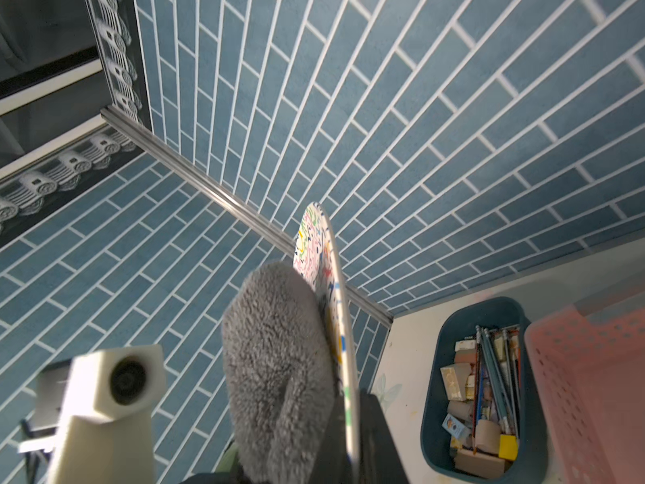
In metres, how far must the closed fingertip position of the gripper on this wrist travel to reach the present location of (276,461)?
0.030

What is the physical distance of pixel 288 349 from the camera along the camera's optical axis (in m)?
0.107

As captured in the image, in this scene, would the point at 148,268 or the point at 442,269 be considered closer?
the point at 442,269

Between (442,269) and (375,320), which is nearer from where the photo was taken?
(442,269)

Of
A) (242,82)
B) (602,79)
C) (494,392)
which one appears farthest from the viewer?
(242,82)

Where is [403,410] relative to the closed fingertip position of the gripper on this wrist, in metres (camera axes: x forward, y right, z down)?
(0.466, 0.166, 0.284)

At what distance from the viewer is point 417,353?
24.74 inches

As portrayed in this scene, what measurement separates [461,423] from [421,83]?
41.8cm

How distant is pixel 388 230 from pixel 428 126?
243mm

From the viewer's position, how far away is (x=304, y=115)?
1.682 ft

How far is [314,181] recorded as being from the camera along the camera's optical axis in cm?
61.4

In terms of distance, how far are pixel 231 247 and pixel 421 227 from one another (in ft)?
1.646

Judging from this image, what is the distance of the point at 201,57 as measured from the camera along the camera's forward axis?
531 millimetres

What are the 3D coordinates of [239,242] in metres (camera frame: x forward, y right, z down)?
(0.778, -0.223, 0.004)

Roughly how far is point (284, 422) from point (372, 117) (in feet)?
1.465

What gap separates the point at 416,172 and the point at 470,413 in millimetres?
376

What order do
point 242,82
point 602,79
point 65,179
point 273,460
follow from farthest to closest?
point 65,179 → point 242,82 → point 602,79 → point 273,460

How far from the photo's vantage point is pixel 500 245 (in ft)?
1.629

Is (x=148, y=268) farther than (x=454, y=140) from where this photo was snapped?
Yes

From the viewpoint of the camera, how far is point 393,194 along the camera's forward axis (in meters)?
0.538

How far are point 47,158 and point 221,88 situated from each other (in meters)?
0.425

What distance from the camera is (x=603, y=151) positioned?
0.326 meters

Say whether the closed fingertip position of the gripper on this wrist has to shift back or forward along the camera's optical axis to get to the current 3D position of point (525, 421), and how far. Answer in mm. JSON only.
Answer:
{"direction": "forward", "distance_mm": 195}

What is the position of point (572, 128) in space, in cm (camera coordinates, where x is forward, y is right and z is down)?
(32.7, 32.7, -13.9)

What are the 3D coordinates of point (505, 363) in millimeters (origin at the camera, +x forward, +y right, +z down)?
(390, 286, 176)

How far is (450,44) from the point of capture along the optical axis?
33.7cm

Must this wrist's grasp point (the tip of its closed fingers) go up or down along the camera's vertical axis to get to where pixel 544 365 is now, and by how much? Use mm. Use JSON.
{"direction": "down", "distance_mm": 87}
